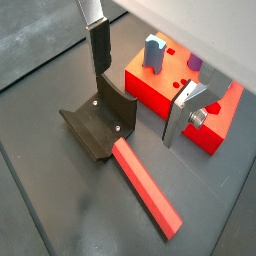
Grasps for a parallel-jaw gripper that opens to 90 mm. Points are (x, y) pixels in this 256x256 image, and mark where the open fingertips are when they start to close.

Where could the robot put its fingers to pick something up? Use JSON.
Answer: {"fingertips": [[131, 197], [152, 175]]}

